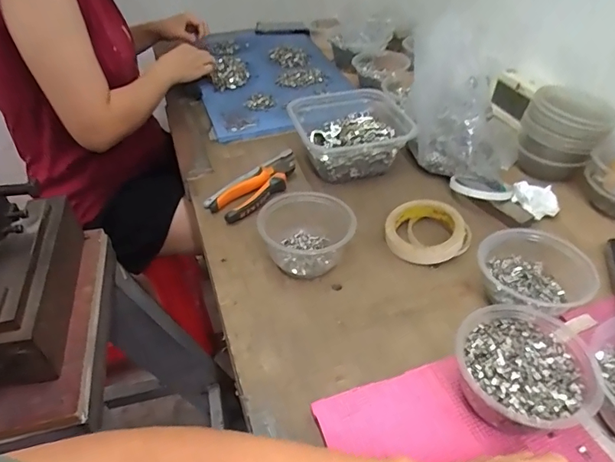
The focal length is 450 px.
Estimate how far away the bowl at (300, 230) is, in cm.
56.4
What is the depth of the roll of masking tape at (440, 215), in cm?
58.5
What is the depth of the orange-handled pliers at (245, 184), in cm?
67.2
